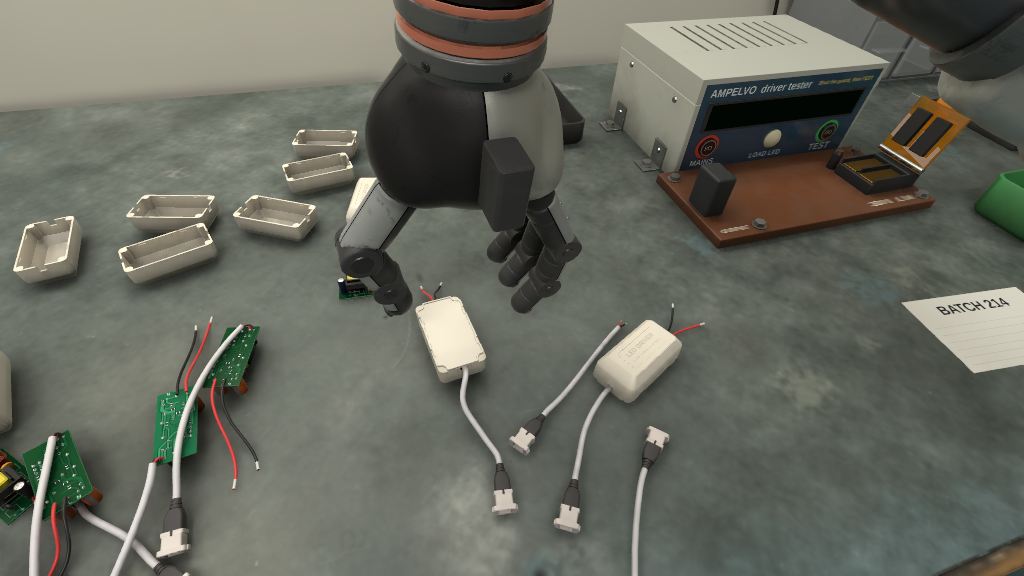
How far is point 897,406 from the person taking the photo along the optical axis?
35.1cm

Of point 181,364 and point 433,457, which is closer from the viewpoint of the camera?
point 433,457

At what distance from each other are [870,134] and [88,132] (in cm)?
100.0

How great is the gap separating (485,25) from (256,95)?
63.1cm

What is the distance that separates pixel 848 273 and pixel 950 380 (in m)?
0.12

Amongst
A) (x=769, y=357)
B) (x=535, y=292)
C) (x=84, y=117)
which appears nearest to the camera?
(x=535, y=292)

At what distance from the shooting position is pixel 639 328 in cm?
36.2

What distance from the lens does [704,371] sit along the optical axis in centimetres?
36.5

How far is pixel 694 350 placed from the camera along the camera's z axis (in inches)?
14.93

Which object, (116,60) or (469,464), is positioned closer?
(469,464)

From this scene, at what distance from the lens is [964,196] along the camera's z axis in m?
0.56

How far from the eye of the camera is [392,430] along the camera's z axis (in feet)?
1.05

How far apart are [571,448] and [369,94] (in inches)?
22.63

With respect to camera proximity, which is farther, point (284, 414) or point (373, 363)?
point (373, 363)

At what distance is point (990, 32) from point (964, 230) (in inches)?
18.79

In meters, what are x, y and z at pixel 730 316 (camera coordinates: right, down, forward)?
(0.185, 0.024, 0.407)

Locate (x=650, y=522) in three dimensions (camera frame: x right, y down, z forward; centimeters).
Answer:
(8.3, 14.0, 28.6)

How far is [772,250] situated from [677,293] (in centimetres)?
12.7

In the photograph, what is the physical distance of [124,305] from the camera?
0.39 meters

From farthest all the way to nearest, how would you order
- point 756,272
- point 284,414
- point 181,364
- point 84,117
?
point 84,117, point 756,272, point 181,364, point 284,414

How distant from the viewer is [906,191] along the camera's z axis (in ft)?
1.76

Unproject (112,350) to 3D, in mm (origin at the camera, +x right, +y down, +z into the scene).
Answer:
(-297, 46, 356)

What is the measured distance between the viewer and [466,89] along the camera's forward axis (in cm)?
18.0
